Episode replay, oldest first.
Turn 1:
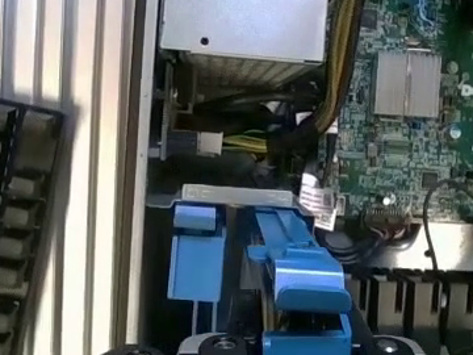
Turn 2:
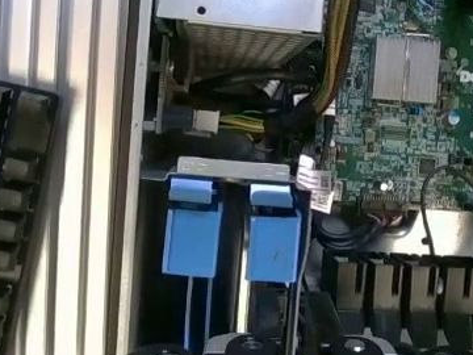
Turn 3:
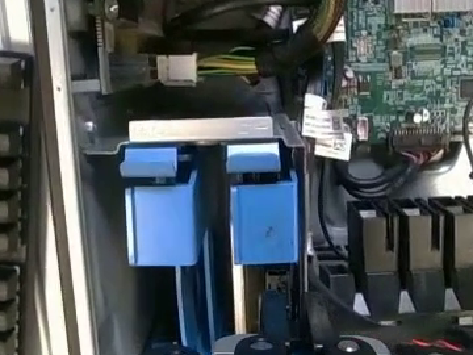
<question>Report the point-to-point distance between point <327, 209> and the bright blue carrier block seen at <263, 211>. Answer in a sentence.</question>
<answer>The actual distance between point <327, 209> and the bright blue carrier block seen at <263, 211> is close to 15.5 centimetres.</answer>
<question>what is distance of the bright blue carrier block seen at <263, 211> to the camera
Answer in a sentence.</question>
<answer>The camera sees the bright blue carrier block seen at <263, 211> at a depth of 16.6 centimetres.</answer>
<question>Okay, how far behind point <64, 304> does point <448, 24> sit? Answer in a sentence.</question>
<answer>Along the optical axis, point <448, 24> lies beyond point <64, 304> by 12.0 centimetres.</answer>
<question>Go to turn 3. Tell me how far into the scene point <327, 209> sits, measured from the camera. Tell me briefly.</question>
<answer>The distance from the camera to point <327, 209> is 31.4 centimetres.</answer>
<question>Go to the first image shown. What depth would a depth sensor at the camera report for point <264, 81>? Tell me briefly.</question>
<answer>The distance between the lens and point <264, 81> is 26.0 centimetres.</answer>
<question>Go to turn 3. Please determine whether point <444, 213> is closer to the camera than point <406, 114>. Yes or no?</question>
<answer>yes</answer>
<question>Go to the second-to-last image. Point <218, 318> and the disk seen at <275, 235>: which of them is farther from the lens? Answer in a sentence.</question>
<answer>Ranking point <218, 318> and the disk seen at <275, 235> by depth, the farther comes out as point <218, 318>.</answer>
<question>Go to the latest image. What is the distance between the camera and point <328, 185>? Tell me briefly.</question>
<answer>Along the camera's viewing axis, point <328, 185> is 30.9 centimetres out.</answer>
